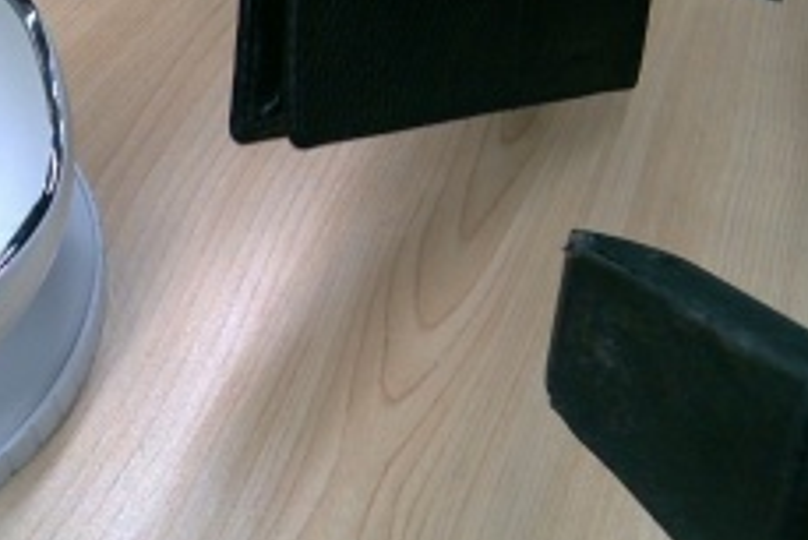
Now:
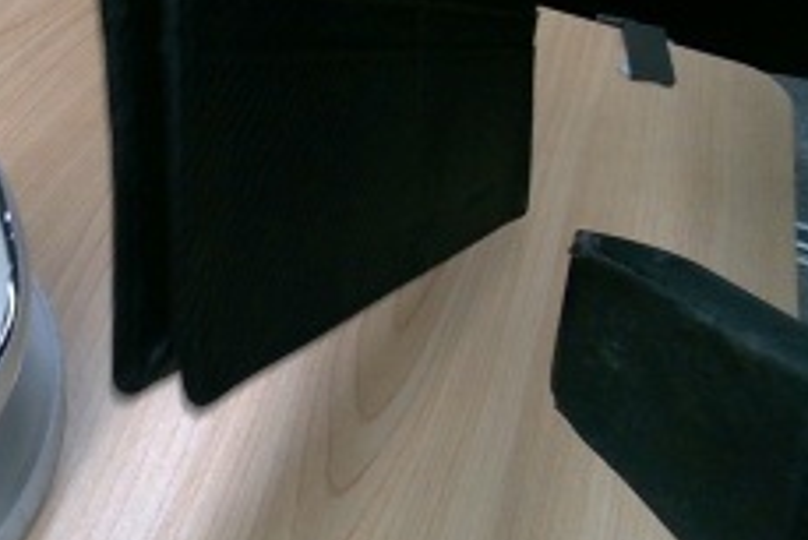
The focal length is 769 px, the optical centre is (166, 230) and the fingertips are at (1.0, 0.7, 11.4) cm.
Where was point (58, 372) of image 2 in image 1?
[99, 262]
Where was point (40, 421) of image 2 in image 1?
[79, 309]
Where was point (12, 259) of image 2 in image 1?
[56, 125]
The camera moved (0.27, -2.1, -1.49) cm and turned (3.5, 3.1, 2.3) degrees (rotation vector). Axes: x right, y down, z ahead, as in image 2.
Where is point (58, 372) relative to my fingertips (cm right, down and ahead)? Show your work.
In image 1: (99, 262)
Lens distortion: small
With the camera's turn undone = (99, 262) rotated by (-3.5, -3.1, -2.3) degrees = (59, 313)
Shift in y = 313 - 372 = -59 px
Pixels from centre = 313 - 230 = 83 px
Depth = (focal length · move down - pixels from centre · move ahead) / shift = (769 · (-2.1) - 83 · (-1.49)) / (-59) = (-1614.9 - (-123.67)) / (-59) = -1491.23 / (-59) = 25.3 cm
Right of the camera = (x - centre x) · depth / focal length = (58 - 166) · 25.3 / 769 = -3.6 cm
Down from the camera = (y - centre y) · depth / focal length = (372 - 230) · 25.3 / 769 = 4.7 cm
From the fingertips = (right, down, depth) - fingertips = (-3.6, 4.7, 25.3) - (1.0, 0.7, 11.4) = (-4.6, 4.0, 13.9) cm
Is that point where the fingertips would close? no
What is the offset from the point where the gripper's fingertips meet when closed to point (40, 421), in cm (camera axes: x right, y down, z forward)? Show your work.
In image 1: (79, 309)
Lens distortion: small
With the camera's turn undone = (79, 309) rotated by (-3.5, -3.1, -2.3) degrees = (40, 362)
Shift in y = 362 - 421 = -59 px
Pixels from centre = 362 - 230 = 132 px
Depth = (focal length · move down - pixels from centre · move ahead) / shift = (769 · (-2.1) - 132 · (-1.49)) / (-59) = (-1614.9 - (-196.68)) / (-59) = -1418.22 / (-59) = 24.0 cm
Right of the camera = (x - centre x) · depth / focal length = (40 - 166) · 24.0 / 769 = -3.9 cm
Down from the camera = (y - centre y) · depth / focal length = (421 - 230) · 24.0 / 769 = 6.0 cm
From the fingertips = (right, down, depth) - fingertips = (-3.9, 6.0, 24.0) - (1.0, 0.7, 11.4) = (-4.9, 5.3, 12.6) cm
Is that point where the fingertips would close? no
